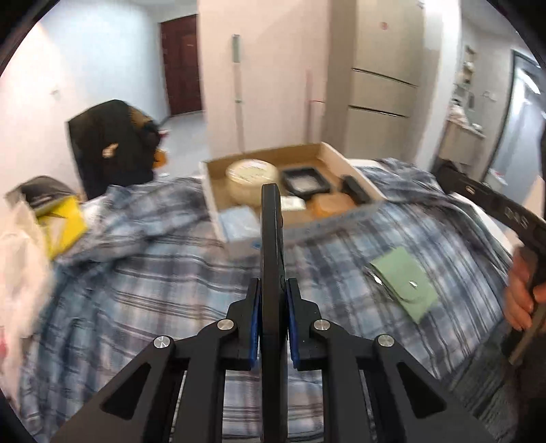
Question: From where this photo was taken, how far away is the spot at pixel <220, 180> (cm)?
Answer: Roughly 35.5 cm.

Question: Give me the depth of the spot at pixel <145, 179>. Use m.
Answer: Its depth is about 1.249 m.

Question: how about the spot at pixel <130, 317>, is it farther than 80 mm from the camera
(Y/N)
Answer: Y

